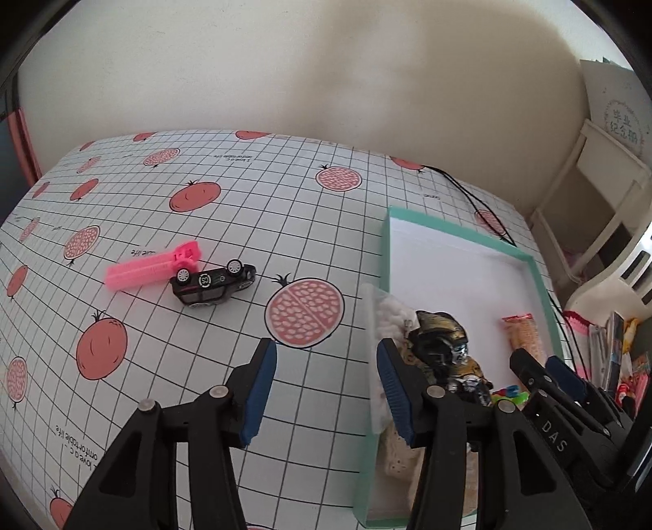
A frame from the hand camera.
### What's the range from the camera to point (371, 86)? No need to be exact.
14 in.

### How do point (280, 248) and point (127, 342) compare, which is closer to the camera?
Point (127, 342).

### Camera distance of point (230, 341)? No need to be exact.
7 in.

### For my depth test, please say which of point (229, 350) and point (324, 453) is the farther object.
Point (229, 350).

